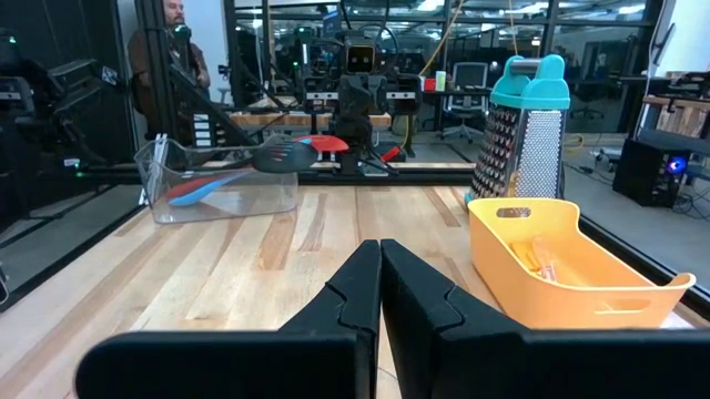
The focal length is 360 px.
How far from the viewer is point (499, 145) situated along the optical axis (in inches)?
21.39

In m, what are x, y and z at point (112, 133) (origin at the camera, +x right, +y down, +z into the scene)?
(-1.951, -0.545, 2.915)

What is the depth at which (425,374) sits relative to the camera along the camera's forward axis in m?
0.06

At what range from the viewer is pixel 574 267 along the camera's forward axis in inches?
17.13

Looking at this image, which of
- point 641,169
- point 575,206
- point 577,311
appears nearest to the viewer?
point 577,311

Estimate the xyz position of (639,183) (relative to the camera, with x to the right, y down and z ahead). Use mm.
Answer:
(2453, -147, 3062)

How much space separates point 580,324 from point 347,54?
482mm

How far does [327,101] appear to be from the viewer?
0.59 meters

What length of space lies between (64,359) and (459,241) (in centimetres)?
46.8

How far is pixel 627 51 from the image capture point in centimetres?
392.8

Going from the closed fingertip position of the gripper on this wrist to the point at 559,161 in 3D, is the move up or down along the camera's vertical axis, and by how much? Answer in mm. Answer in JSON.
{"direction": "up", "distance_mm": 75}

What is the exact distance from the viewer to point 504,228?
0.47 metres

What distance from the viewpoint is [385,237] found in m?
0.54

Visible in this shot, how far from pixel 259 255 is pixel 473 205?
0.28 meters

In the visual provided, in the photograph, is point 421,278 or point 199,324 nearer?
point 421,278

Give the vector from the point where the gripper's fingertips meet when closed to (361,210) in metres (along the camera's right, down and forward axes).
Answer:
(0.004, -0.002, 0.523)

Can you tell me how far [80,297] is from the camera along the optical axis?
390mm

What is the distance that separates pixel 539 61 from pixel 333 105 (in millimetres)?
310

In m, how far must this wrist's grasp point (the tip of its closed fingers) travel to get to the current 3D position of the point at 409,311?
0.04

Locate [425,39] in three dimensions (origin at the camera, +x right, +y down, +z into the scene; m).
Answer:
(0.770, -1.712, 3.823)

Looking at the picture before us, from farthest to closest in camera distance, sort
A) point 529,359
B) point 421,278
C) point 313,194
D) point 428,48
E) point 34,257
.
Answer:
1. point 428,48
2. point 34,257
3. point 313,194
4. point 421,278
5. point 529,359

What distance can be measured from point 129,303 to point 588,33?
491.8 cm

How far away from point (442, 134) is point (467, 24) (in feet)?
4.30

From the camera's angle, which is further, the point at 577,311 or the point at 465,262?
the point at 465,262

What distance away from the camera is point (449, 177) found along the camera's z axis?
2.538 feet

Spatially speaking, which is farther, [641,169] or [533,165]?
[641,169]

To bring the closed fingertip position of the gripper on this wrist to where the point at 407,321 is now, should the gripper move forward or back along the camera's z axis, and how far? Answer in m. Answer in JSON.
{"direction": "back", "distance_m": 0.036}
